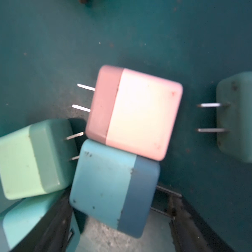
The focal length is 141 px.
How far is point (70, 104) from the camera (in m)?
0.110
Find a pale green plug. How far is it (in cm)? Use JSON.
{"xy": [28, 159], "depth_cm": 8.9}
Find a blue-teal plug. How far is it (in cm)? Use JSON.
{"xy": [111, 185], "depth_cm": 7.5}
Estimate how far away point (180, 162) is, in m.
0.096
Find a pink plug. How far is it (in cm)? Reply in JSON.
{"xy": [137, 114], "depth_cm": 7.5}
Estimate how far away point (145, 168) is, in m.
0.073
